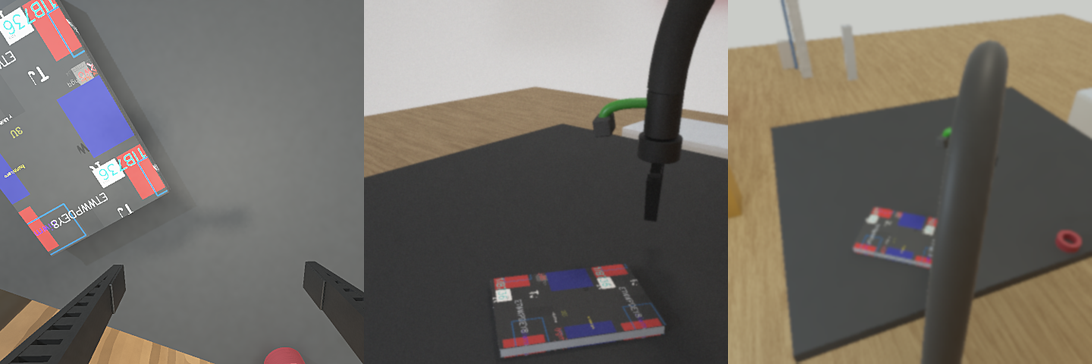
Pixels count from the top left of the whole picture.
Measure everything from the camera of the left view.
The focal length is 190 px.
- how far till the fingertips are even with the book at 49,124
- 0.083 m
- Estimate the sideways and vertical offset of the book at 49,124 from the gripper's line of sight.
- 0.141 m left, then 0.091 m up
